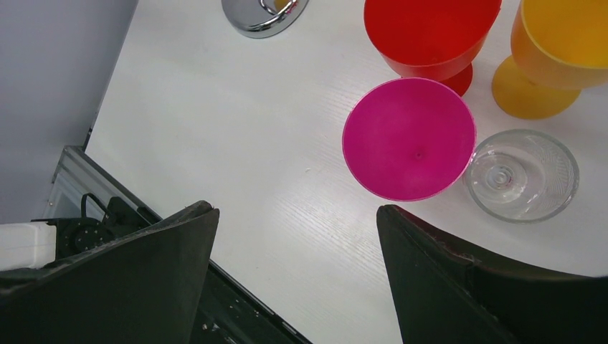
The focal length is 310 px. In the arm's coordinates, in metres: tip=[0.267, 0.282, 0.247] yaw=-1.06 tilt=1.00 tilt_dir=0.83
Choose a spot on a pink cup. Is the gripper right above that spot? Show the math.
Pink cup: pixel (408, 136)
Going straight down, the gripper lands at: (387, 195)
Offset right in the picture ≈ 0.033 m
Offset up in the picture ≈ 0.056 m
Picture right, in the arm's axes = (cos(yaw), sin(yaw)) = (cos(-1.06), sin(-1.06)) = (0.489, -0.872)
Picture up, in the arm's axes = (-sin(yaw), cos(yaw)) = (0.872, 0.489)
Move = offset right * picture right + offset up * picture up = 0.033 * (0.489, -0.872) + 0.056 * (0.872, 0.489) = (0.065, -0.001) m
New position = tip + move = (0.267, 0.282) + (0.065, -0.001) = (0.332, 0.281) m
Length of the move = sqrt(0.065^2 + (-0.001)^2) = 0.065 m
Lined up (within 0.02 m)? 0.065 >= 0.02, so no
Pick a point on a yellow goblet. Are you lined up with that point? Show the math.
Yellow goblet: pixel (556, 64)
Going straight down, the gripper lands at: (387, 195)
Offset right in the picture ≈ 0.123 m
Offset up in the picture ≈ 0.081 m
Picture right, in the arm's axes = (cos(yaw), sin(yaw)) = (cos(-1.06), sin(-1.06)) = (0.489, -0.872)
Picture up, in the arm's axes = (-sin(yaw), cos(yaw)) = (0.872, 0.489)
Move = offset right * picture right + offset up * picture up = 0.123 * (0.489, -0.872) + 0.081 * (0.872, 0.489) = (0.131, -0.068) m
New position = tip + move = (0.267, 0.282) + (0.131, -0.068) = (0.398, 0.214) m
Length of the move = sqrt(0.131^2 + (-0.068)^2) = 0.148 m
Lined up (within 0.02 m)? 0.148 >= 0.02, so no
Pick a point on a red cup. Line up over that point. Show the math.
Red cup: pixel (427, 34)
Going straight down, the gripper lands at: (387, 195)
Offset right in the picture ≈ 0.052 m
Offset up in the picture ≈ 0.143 m
Picture right, in the arm's axes = (cos(yaw), sin(yaw)) = (cos(-1.06), sin(-1.06)) = (0.489, -0.872)
Picture up, in the arm's axes = (-sin(yaw), cos(yaw)) = (0.872, 0.489)
Move = offset right * picture right + offset up * picture up = 0.052 * (0.489, -0.872) + 0.143 * (0.872, 0.489) = (0.150, 0.025) m
New position = tip + move = (0.267, 0.282) + (0.150, 0.025) = (0.417, 0.307) m
Length of the move = sqrt(0.150^2 + 0.025^2) = 0.152 m
Lined up before the move (within 0.02 m)? 0.152 >= 0.02, so no
